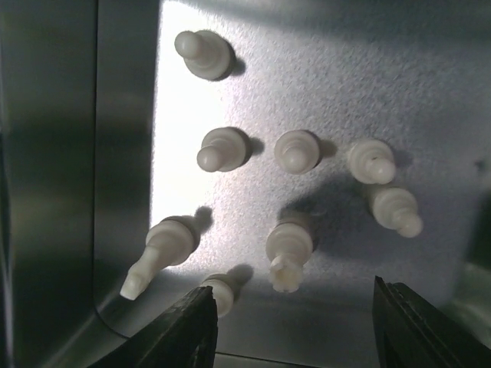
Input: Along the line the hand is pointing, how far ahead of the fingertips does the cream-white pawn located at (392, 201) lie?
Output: Still 1.3 inches.
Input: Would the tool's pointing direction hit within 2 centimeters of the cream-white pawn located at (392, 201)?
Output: no
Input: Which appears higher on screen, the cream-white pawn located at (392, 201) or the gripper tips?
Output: In the picture, the cream-white pawn located at (392, 201) appears higher than the gripper tips.
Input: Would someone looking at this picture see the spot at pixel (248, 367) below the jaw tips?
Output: Yes.
